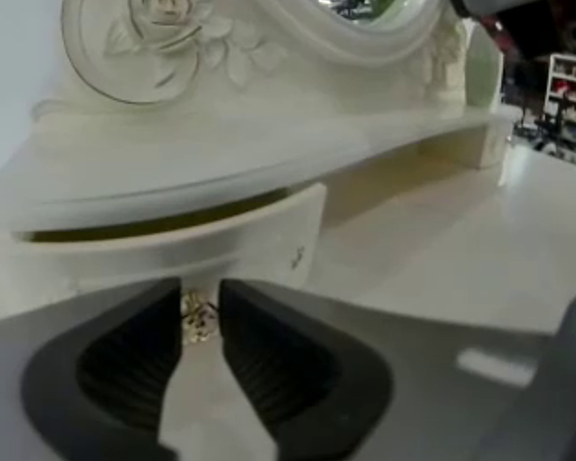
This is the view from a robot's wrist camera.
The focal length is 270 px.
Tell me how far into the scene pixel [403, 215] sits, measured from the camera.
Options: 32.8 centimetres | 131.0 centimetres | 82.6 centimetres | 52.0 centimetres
32.8 centimetres
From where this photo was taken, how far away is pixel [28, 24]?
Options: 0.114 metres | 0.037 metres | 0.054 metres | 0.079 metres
0.114 metres
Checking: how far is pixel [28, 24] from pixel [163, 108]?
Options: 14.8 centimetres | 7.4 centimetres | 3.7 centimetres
14.8 centimetres
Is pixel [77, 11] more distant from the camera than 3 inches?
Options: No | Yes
Yes
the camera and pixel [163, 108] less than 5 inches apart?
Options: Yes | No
No
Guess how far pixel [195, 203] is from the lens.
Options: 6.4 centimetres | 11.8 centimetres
11.8 centimetres
